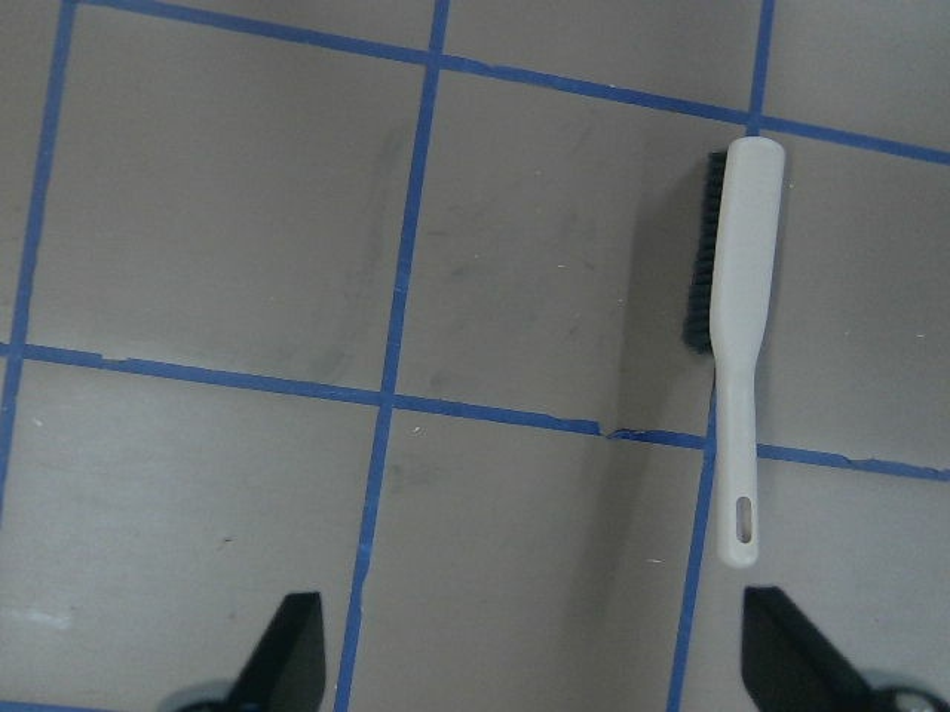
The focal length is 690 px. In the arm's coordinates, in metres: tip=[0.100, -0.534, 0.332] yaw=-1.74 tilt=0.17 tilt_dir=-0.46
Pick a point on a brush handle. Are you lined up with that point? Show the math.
Brush handle: pixel (750, 203)
Going straight down, the gripper lands at: (475, 468)
Offset right in the image ≈ 0.189 m
Offset up in the image ≈ 0.178 m
Image right, in the arm's axes = (cos(yaw), sin(yaw)) = (cos(-1.74), sin(-1.74)) = (-0.168, -0.986)
Image up, in the arm's axes = (-sin(yaw), cos(yaw)) = (0.986, -0.168)
Move = offset right × image right + offset up × image up = 0.189 × (-0.168, -0.986) + 0.178 × (0.986, -0.168) = (0.144, -0.216) m
New position = tip + move = (0.100, -0.534) + (0.144, -0.216) = (0.244, -0.750) m
Length of the move = √(0.144² + (-0.216)²) = 0.260 m
Lined up (within 0.02 m)? 0.260 ≥ 0.02, so no
